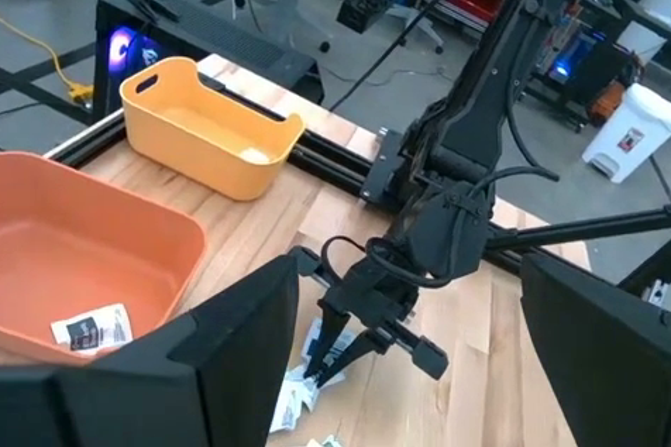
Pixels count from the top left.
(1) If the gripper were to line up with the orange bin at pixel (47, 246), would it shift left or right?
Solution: Left.
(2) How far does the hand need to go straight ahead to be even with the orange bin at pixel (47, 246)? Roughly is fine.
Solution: 29 cm.
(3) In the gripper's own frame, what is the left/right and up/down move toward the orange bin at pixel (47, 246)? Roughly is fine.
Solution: Left 32 cm and down 13 cm.
